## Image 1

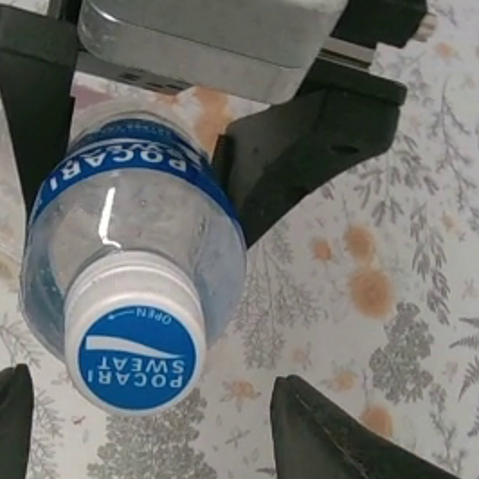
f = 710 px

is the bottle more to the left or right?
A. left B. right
A
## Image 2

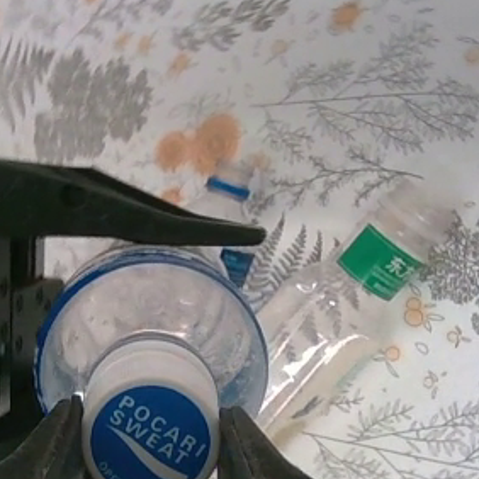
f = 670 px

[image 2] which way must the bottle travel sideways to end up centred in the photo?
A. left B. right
A
